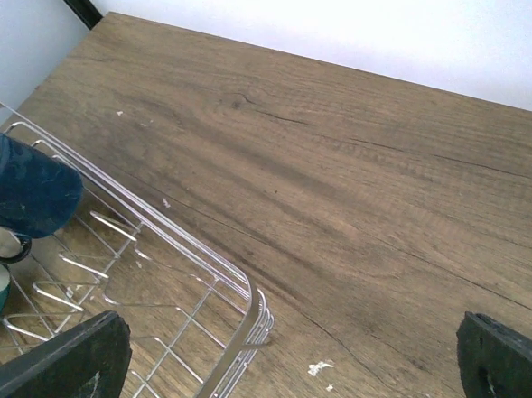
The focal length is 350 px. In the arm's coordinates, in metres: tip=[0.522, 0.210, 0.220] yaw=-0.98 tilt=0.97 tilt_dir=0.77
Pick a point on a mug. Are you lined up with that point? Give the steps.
Mug: pixel (34, 193)
Where the gripper would land if lowered vertically: (360, 376)
Gap right in the picture ≈ -0.296 m
Gap up in the picture ≈ 0.160 m
Picture right, in the arm's axes = (cos(yaw), sin(yaw)) = (cos(-0.98), sin(-0.98)) = (0.557, -0.830)
Picture up, in the arm's axes = (-sin(yaw), cos(yaw)) = (0.830, 0.557)
Move = gap right × picture right + gap up × picture up = -0.296 × (0.557, -0.830) + 0.160 × (0.830, 0.557) = (-0.032, 0.335) m
Target = tip + move = (0.522, 0.210) + (-0.032, 0.335) = (0.490, 0.545) m
Length of the move = √((-0.032)² + 0.335²) = 0.337 m
Lined up (within 0.02 m)? 0.337 ≥ 0.02, so no
